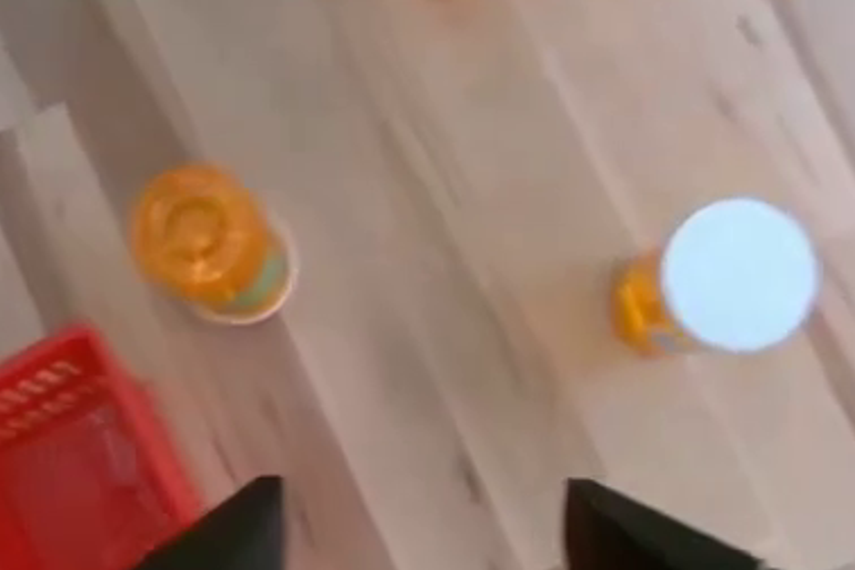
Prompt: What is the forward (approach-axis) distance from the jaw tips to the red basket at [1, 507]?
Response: approx. 15.5 cm

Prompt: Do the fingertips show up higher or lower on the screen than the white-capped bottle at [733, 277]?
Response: lower

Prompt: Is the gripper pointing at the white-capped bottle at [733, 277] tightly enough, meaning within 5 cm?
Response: no

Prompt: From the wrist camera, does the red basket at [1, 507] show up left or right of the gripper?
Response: left

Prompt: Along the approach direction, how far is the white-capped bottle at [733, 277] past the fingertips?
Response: approx. 11.4 cm

